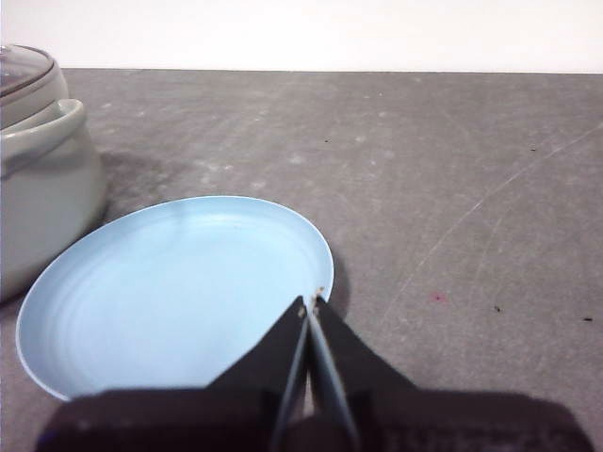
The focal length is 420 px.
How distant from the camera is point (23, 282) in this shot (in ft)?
0.961

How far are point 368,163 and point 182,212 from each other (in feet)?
0.663

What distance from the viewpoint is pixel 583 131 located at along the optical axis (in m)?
0.483

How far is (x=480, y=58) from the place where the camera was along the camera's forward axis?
68.3cm

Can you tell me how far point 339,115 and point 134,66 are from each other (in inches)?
19.54

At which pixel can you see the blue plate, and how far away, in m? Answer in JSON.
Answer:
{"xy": [171, 293], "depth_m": 0.303}

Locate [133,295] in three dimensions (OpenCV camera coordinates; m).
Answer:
(-0.125, 0.050, 0.303)

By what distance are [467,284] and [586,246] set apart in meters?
0.105

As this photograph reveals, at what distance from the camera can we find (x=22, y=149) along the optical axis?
250 millimetres

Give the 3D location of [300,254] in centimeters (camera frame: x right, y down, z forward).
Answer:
(-0.7, 2.3, 32.1)

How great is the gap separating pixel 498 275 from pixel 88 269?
0.980 feet

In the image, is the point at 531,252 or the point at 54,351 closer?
the point at 54,351

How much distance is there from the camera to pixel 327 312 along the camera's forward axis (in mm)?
115

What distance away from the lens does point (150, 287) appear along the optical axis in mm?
309

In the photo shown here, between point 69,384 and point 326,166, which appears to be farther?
point 326,166

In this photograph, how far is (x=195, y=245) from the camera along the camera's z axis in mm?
348

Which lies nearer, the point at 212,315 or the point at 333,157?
the point at 212,315

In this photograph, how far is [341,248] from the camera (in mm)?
339
